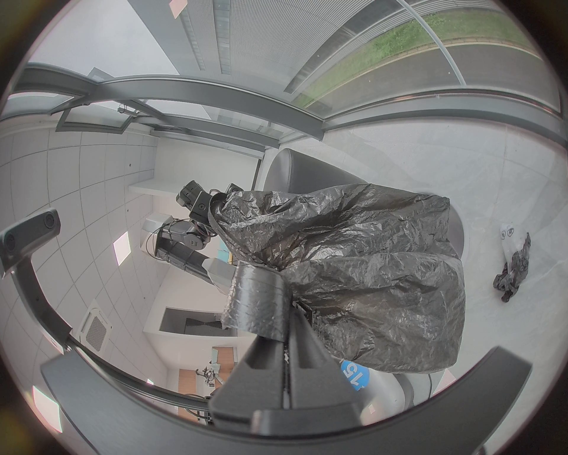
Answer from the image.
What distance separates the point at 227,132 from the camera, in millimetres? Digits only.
2201
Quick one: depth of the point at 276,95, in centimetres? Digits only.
84.8
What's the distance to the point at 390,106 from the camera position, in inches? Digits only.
19.4
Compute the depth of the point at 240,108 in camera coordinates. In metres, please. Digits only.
0.893
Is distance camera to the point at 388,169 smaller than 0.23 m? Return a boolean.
False
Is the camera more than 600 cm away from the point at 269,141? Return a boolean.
False
